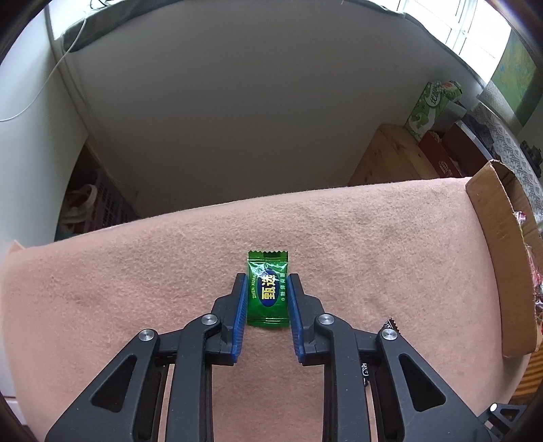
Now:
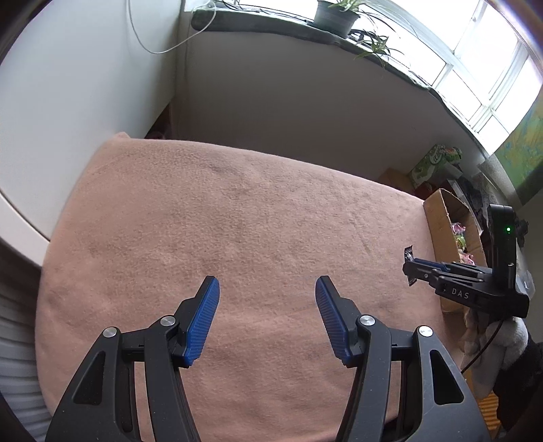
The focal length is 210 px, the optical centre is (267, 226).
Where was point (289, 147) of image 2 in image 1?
[249, 138]
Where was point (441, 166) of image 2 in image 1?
[443, 108]
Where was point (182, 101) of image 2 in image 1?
[99, 137]
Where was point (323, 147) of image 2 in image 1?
[293, 124]
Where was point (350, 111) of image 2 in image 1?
[311, 66]
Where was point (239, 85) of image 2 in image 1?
[151, 89]
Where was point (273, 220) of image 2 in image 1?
hidden
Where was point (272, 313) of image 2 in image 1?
out of view
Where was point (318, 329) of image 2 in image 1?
out of view
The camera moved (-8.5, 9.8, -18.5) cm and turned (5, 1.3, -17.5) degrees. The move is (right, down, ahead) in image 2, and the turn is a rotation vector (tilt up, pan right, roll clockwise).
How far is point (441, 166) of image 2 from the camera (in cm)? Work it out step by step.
In image 1: (443, 108)
Lens distortion: too large to triangulate
Estimated depth ≈ 67.5 cm
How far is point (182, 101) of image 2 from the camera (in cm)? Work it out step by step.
In image 1: (99, 137)
Lens distortion: too large to triangulate
Estimated depth ≈ 60.6 cm
